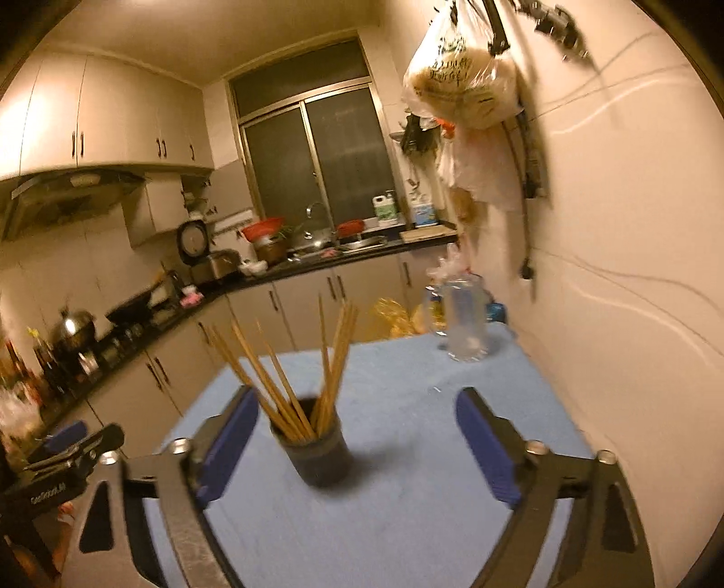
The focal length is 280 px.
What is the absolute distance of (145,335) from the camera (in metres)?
1.003

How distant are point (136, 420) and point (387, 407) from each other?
1.044m

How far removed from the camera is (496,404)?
366mm

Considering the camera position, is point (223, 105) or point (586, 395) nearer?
point (586, 395)

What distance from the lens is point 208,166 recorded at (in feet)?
5.670

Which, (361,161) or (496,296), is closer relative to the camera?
(496,296)

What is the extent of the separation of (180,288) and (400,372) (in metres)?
1.744

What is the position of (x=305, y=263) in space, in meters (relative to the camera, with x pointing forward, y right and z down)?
(1.574, -0.293, -0.286)

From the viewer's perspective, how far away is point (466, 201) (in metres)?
0.947

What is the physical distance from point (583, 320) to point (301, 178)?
2.016m

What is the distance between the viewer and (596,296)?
35.2 cm

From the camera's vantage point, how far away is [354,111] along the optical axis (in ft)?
5.552

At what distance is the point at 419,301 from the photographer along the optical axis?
1521mm

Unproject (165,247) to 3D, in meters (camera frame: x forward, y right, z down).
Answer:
(1.672, -1.416, -0.486)

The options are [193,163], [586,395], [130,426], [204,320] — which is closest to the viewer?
[586,395]

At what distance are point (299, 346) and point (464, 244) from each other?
1130mm

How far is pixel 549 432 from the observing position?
0.281 m

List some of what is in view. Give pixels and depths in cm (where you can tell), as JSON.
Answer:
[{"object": "cup", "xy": [319, 457], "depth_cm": 28.1}, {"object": "clear plastic jug", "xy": [464, 317]}]
